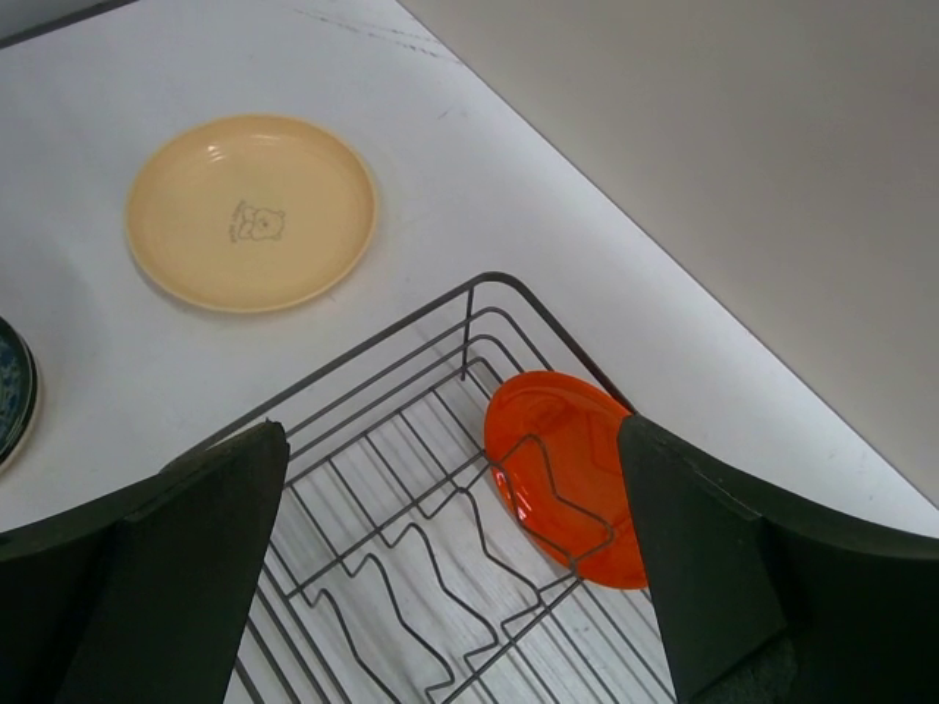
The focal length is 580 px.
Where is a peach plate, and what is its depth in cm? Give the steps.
Location: (250, 213)
Endpoints: (126, 213), (374, 213)
Size in pixels = 374 − 126 = 248 px
Actual size ≈ 19.8 cm
Distance = focal length × actual size ÷ size in pixels = 580 × 19.8 ÷ 248 = 46.3 cm
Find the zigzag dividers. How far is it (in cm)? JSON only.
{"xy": [386, 575], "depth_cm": 39.3}
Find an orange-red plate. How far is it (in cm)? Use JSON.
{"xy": [565, 470], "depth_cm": 36.5}
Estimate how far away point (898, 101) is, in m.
0.339
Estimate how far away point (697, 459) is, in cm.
10.7
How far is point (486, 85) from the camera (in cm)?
59.9
